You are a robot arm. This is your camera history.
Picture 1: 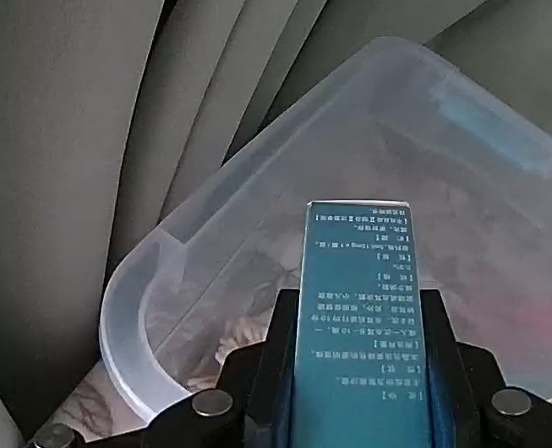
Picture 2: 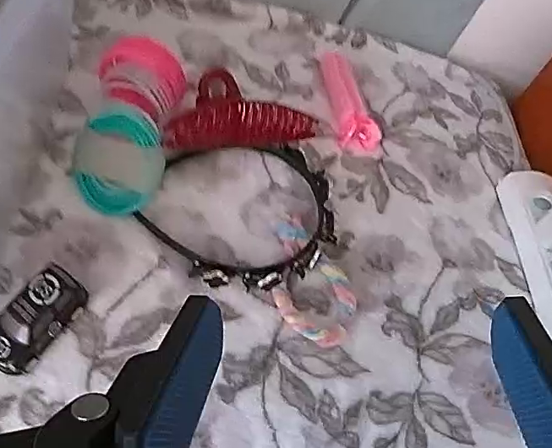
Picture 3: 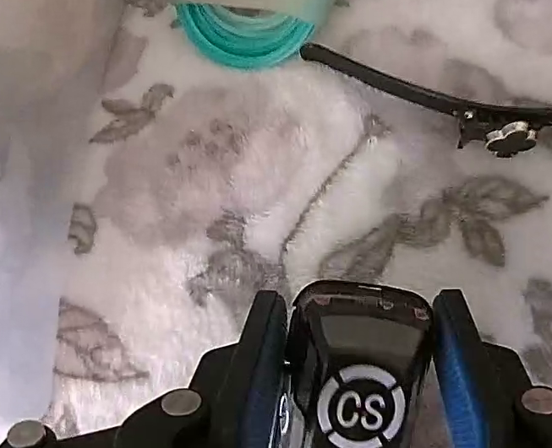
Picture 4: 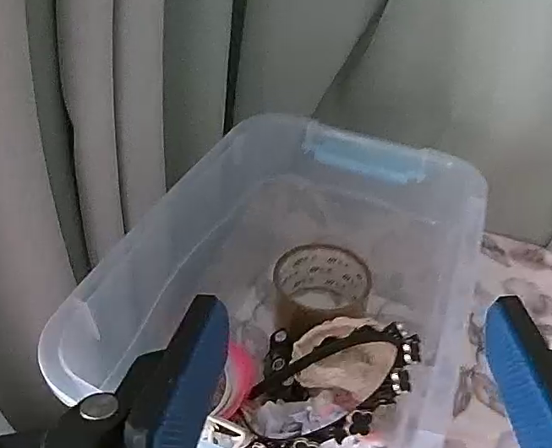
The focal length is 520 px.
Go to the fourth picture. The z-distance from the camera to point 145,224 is 0.33 m.
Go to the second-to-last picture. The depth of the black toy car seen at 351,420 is 0.10 m.
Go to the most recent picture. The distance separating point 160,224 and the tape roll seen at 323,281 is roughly 0.18 m.
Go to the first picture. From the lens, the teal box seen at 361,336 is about 0.10 m away.
